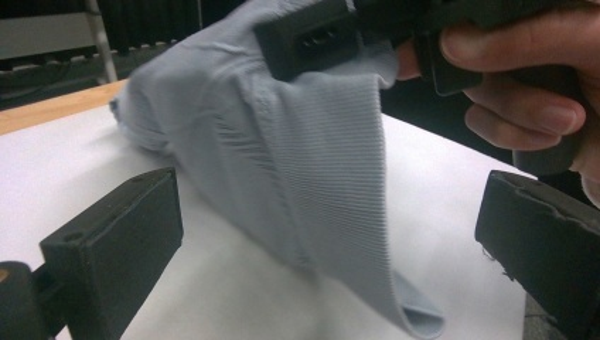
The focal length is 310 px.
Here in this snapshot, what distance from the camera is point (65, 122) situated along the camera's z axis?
14.12 inches

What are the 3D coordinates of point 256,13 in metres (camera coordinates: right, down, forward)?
(-0.019, -0.069, 0.135)

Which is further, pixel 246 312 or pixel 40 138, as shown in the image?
pixel 40 138

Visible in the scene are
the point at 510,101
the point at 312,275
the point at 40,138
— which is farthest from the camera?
the point at 40,138

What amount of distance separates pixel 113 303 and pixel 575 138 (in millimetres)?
182

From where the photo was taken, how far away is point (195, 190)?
298 mm

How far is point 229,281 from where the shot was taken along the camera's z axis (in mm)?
230

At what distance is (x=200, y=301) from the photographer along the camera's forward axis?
21.5 centimetres

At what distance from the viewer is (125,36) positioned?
79.37 inches

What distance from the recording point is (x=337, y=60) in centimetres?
12.4

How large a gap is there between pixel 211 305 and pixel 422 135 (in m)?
0.36

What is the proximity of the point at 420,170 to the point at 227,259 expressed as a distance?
0.25 meters

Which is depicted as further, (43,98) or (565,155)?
(43,98)

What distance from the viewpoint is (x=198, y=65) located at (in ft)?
0.49

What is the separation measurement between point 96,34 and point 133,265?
1822mm

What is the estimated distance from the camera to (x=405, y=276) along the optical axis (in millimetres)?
252

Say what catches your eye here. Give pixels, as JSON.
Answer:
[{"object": "garment", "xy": [312, 176]}]

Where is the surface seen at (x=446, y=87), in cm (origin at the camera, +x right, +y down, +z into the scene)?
(6.0, -3.4, 12.5)
